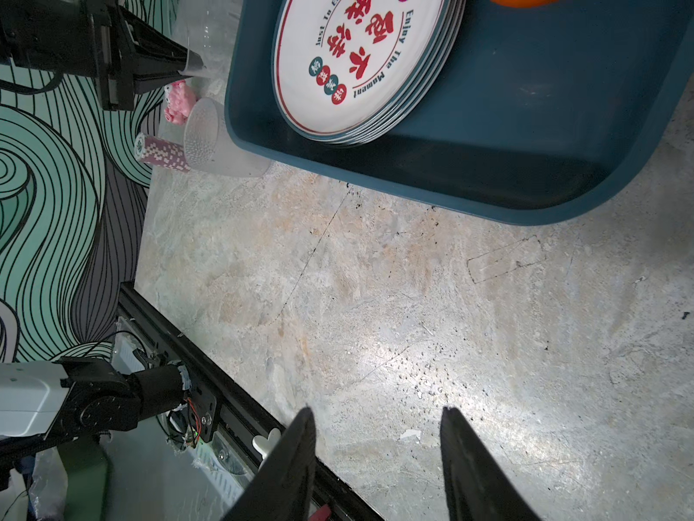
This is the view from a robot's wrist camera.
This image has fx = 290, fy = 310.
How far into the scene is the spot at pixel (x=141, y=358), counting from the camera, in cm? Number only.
57.9
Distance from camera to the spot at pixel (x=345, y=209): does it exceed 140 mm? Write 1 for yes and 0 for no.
1
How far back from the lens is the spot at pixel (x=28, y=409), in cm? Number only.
33.5
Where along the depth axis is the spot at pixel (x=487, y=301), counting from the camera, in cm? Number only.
21.9
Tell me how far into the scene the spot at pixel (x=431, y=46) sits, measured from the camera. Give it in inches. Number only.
7.9
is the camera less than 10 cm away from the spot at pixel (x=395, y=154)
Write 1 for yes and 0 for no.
0
